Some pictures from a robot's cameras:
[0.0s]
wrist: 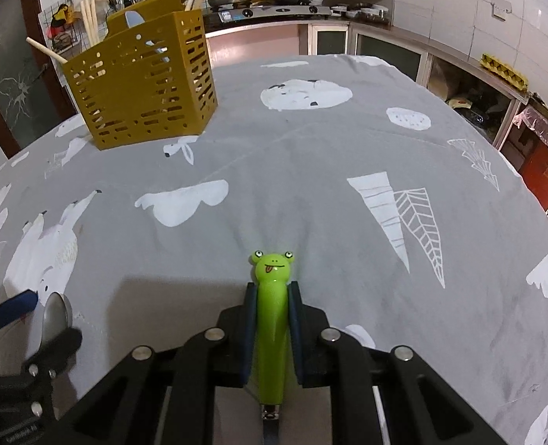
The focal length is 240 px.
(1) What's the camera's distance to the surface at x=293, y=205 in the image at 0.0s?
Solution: 159 mm
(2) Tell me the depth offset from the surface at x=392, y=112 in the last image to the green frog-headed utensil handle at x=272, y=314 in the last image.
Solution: -130 mm
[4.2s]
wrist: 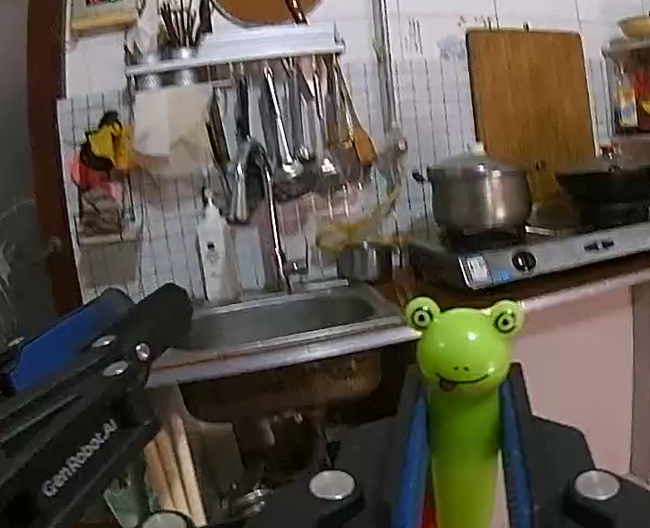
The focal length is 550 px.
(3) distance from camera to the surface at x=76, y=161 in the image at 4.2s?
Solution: 1400 mm
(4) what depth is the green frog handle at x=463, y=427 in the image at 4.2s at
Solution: 109 mm
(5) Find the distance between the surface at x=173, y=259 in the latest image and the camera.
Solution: 1500 mm
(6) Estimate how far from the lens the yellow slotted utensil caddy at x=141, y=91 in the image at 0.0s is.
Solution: 184 mm
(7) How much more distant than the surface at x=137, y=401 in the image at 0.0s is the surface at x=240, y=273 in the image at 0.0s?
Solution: 90 mm
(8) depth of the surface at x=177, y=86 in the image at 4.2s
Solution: 1311 mm
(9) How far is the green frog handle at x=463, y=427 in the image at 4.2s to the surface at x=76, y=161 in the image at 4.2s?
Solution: 1509 mm
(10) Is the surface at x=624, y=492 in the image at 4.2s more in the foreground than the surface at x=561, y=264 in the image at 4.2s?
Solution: yes
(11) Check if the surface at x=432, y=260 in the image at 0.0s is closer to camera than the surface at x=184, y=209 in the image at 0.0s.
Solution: yes
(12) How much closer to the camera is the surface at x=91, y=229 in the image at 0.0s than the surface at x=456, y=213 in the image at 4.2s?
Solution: 1098 mm
